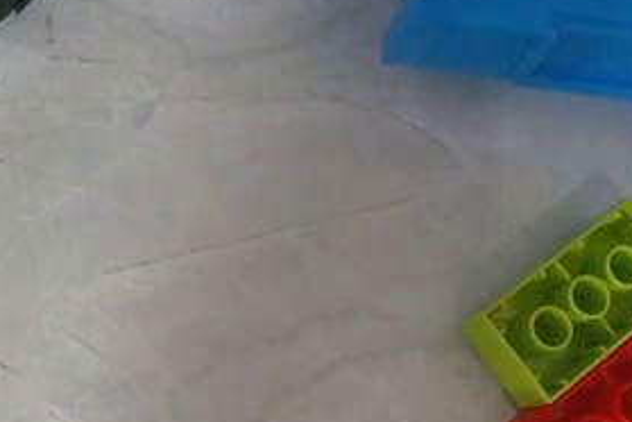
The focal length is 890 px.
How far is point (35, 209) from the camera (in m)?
0.270
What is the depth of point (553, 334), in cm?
26.0
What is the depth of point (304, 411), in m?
0.265
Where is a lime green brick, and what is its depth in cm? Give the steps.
Location: (569, 314)
Endpoints: (548, 261), (614, 348)
Size in pixels = √((614 − 548)² + (348 − 261)²) = 109 px
Actual size ≈ 3.1 cm
Distance = focal length × actual size / size in pixels = 890 × 3.1 / 109 = 25.3 cm
